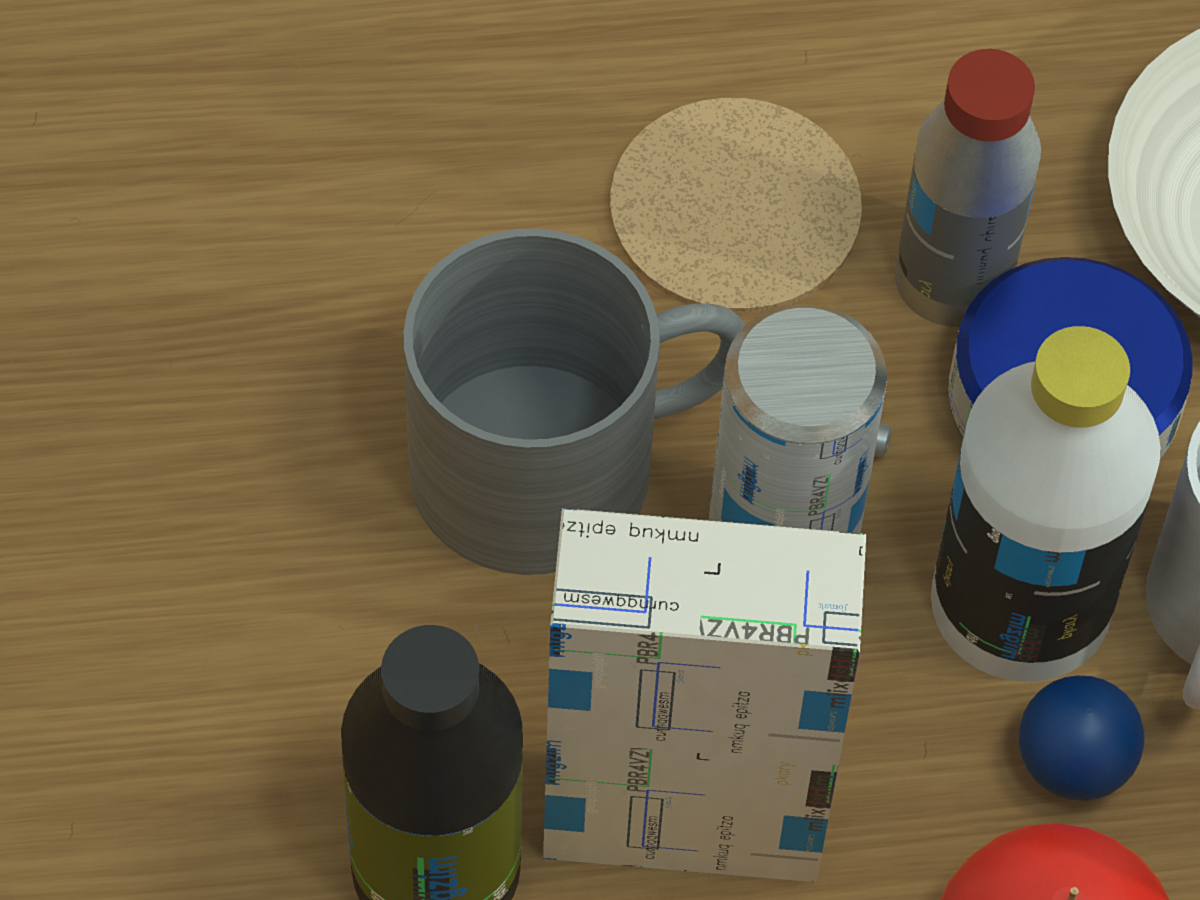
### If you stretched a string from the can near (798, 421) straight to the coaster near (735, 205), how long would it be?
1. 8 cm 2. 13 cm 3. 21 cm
3

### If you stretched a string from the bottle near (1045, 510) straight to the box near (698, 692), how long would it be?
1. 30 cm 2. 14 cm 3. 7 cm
2

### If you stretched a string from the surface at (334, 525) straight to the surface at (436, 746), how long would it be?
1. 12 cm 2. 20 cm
2

